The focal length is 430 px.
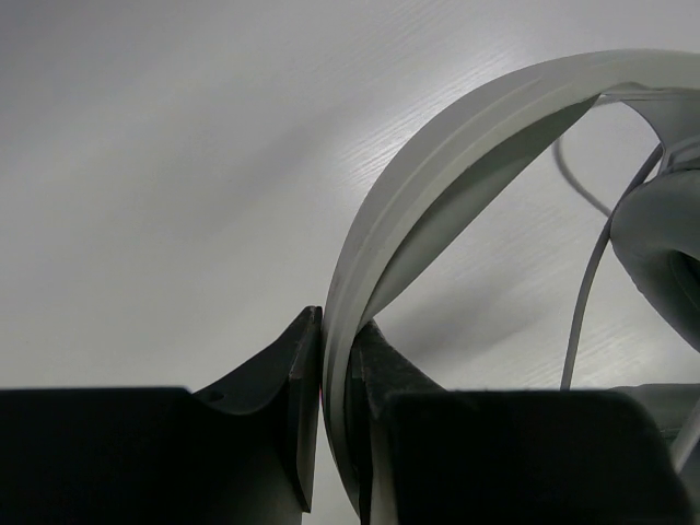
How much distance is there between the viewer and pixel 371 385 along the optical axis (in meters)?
0.081

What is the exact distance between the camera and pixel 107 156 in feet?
1.228

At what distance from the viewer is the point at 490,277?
0.340 metres

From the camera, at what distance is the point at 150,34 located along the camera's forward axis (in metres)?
0.376

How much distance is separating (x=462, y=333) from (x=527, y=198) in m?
0.119

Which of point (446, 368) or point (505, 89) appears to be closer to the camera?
point (505, 89)

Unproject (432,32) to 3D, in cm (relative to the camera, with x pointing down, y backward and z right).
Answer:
(-19.6, -35.3, 6.6)

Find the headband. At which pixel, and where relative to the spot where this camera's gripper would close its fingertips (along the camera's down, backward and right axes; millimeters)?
[459, 142], offset (-45, 52, 30)

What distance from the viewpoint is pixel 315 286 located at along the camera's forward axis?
0.353 meters

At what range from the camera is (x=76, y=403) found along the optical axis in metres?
0.033

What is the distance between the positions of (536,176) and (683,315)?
0.213m

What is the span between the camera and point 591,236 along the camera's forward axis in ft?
1.095

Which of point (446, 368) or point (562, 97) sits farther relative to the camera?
point (446, 368)

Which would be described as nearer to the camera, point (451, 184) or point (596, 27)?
point (451, 184)

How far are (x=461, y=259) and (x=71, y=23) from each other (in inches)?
15.96

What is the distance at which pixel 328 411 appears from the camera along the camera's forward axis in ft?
0.365

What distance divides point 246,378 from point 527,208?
1.011ft

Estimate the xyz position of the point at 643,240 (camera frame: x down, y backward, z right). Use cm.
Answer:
(-1.0, -14.7, 10.1)
